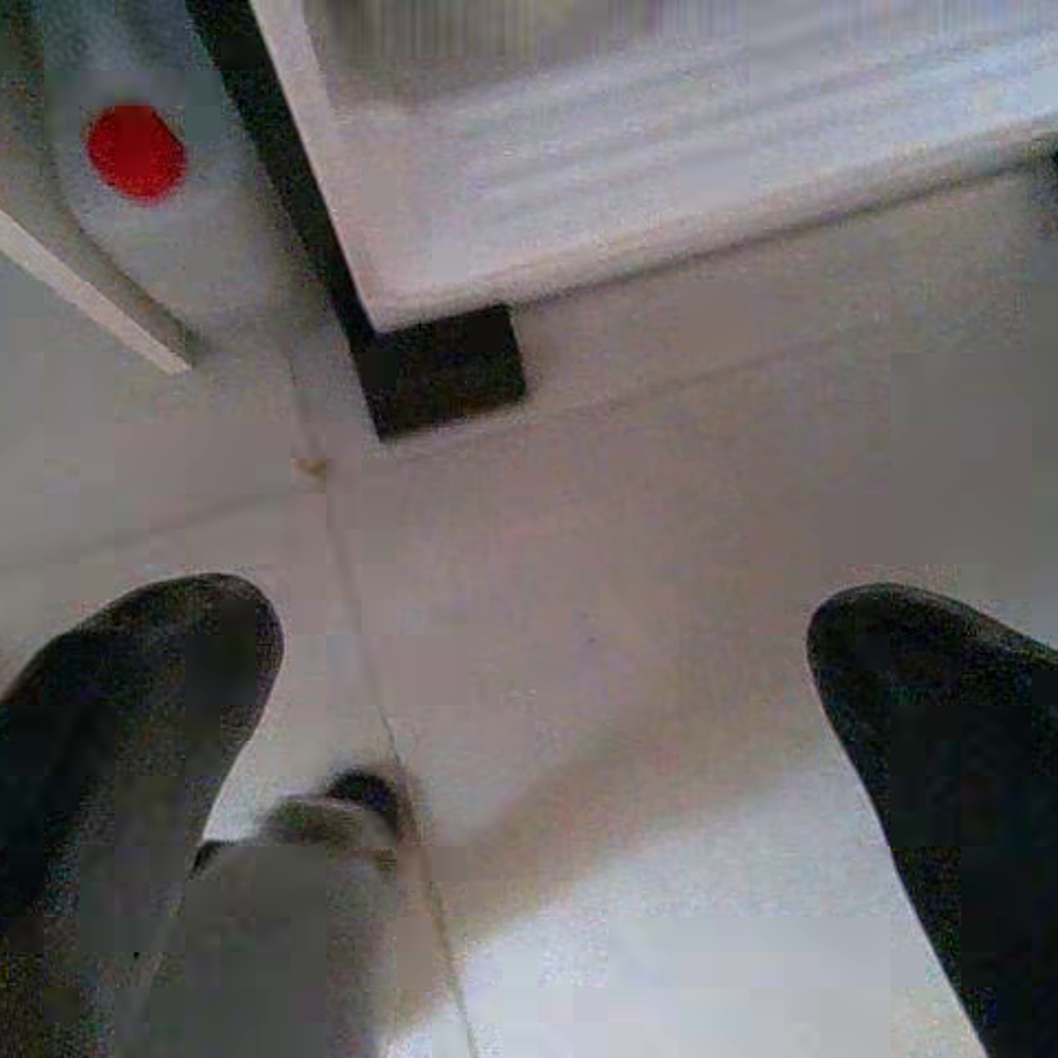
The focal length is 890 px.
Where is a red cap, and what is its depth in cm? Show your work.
Pixel: (137, 153)
Endpoints: (104, 177), (168, 127)
Apparent size = √((168 − 104)² + (177 − 127)²) = 81 px
Real size ≈ 4.1 cm
Distance = focal length × real size / apparent size = 890 × 4.1 / 81 = 45.0 cm
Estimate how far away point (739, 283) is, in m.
0.640
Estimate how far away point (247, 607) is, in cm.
9.9
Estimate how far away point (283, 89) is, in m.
0.345
